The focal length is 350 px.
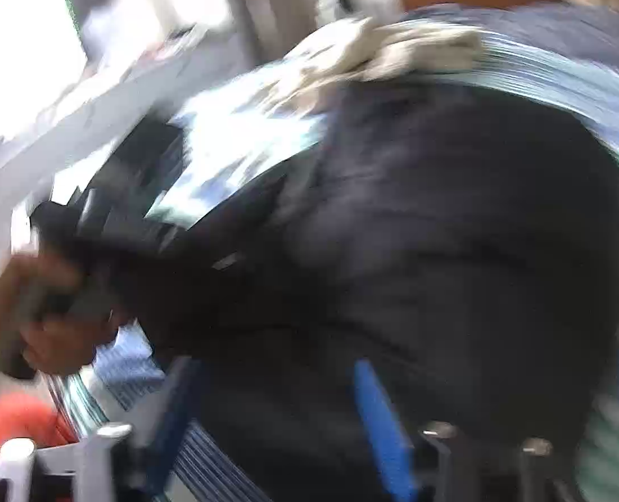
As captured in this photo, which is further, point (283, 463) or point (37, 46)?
point (37, 46)

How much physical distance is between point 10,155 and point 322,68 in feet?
5.09

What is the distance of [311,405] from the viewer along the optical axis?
0.467 feet

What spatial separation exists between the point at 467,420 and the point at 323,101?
0.50 meters

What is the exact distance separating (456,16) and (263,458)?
67.48 inches

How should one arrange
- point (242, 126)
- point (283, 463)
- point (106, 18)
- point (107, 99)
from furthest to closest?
point (106, 18) > point (107, 99) > point (242, 126) > point (283, 463)

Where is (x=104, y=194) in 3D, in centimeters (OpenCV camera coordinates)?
(-11.1, -3.2, 16.5)

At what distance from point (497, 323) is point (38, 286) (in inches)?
9.43

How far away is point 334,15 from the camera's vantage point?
1.61 metres

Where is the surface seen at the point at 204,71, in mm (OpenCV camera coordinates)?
(-577, -1043, 1740)

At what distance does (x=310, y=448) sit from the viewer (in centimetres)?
12.7

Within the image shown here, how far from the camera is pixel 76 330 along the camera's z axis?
16.2 cm

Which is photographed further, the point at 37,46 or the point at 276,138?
the point at 37,46

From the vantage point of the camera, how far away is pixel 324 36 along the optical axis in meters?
0.90

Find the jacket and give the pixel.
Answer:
[441,230]

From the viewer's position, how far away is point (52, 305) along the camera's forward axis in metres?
0.15

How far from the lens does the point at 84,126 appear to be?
1.39 m

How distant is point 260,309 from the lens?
0.616ft
